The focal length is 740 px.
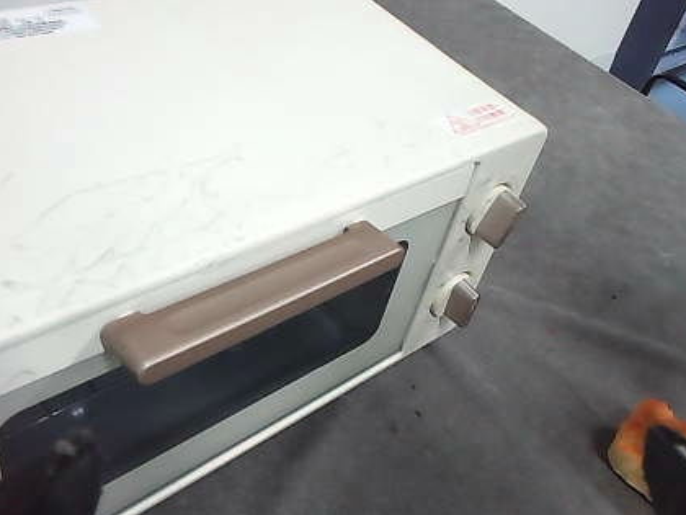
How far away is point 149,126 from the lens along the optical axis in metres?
0.35

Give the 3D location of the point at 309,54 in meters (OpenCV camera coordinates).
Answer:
(-0.019, -0.116, 0.428)

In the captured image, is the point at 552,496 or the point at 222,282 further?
the point at 552,496

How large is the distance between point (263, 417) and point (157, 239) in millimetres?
183

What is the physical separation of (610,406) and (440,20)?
0.64 metres

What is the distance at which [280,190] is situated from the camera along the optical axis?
33.1cm

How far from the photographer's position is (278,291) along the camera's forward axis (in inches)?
11.89

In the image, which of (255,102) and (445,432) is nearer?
(255,102)

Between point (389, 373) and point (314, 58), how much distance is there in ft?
0.76

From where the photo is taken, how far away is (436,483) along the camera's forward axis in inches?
18.70

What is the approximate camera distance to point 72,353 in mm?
275

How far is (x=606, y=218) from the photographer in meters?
0.75

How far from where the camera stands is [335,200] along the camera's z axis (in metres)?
0.34

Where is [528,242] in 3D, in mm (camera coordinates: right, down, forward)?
(174, -14, 689)

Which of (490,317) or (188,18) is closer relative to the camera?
(188,18)

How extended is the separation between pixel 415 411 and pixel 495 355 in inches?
3.67

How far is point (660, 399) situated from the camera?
1.873 feet
